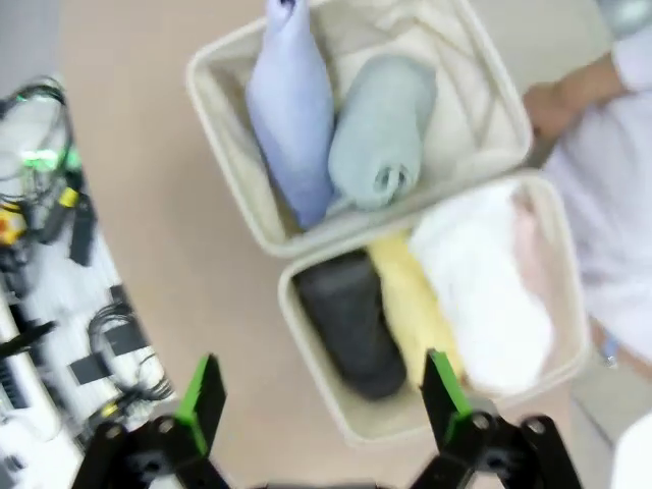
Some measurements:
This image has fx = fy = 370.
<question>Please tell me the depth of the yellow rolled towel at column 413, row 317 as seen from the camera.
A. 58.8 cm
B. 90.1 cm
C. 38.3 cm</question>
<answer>C</answer>
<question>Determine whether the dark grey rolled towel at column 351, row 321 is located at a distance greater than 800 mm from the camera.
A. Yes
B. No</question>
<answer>B</answer>
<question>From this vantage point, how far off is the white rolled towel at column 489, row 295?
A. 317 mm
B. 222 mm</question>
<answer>A</answer>
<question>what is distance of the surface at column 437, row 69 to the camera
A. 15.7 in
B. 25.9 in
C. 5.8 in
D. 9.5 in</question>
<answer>A</answer>
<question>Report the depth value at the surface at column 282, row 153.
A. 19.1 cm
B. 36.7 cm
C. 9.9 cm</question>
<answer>B</answer>
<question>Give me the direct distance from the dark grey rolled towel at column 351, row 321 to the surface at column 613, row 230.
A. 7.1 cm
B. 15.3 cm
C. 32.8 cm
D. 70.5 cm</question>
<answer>C</answer>
